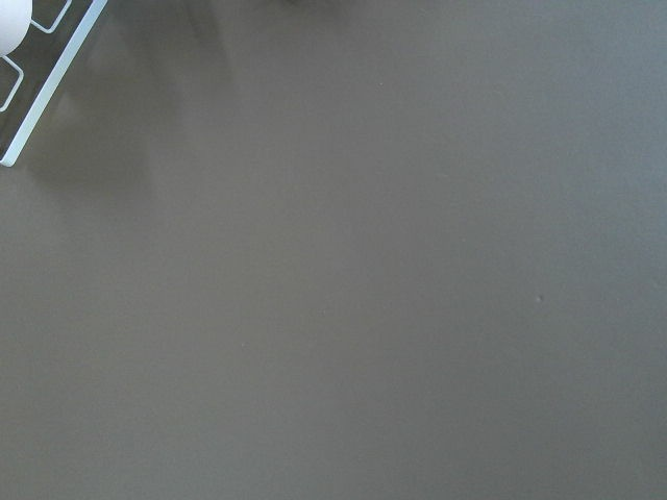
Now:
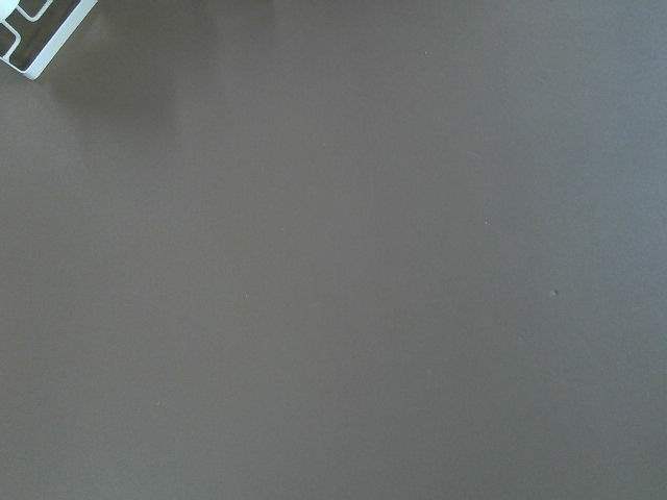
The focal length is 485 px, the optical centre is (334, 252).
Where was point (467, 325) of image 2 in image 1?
[459, 342]
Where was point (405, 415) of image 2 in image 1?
[412, 438]
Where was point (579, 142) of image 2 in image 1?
[543, 147]
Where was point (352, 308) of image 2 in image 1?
[346, 342]
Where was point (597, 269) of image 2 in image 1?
[578, 269]
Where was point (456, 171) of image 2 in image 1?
[428, 194]
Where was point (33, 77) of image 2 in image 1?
[10, 164]
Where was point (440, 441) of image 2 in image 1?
[449, 458]
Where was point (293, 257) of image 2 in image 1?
[282, 301]
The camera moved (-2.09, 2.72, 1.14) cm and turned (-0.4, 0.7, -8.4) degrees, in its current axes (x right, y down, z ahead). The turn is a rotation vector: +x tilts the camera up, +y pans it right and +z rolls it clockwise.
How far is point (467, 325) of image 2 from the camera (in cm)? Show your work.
Match in image 1: (459, 342)
Lens distortion: small
Corrected for the turn = (459, 342) rotated by (0.4, -0.7, 8.4) degrees = (438, 355)
Shift in y = 355 − 325 = 30 px
Pixels from centre = 355 − 252 = 103 px
Depth = (focal length × move down − pixels from centre × move ahead) ÷ shift = (485 × 2.72 − 103 × 1.14) ÷ 30 = (1319.2 − 117.42) ÷ 30 = 1201.78 ÷ 30 = 40.1 cm
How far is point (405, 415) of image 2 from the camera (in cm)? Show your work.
Match in image 1: (412, 438)
Lens distortion: small
Corrected for the turn = (412, 438) rotated by (0.4, -0.7, 8.4) degrees = (378, 443)
Shift in y = 443 − 415 = 28 px
Pixels from centre = 443 − 252 = 191 px
Depth = (focal length × move down − pixels from centre × move ahead) ÷ shift = (485 × 2.72 − 191 × 1.14) ÷ 28 = (1319.2 − 217.74) ÷ 28 = 1101.46 ÷ 28 = 39.3 cm
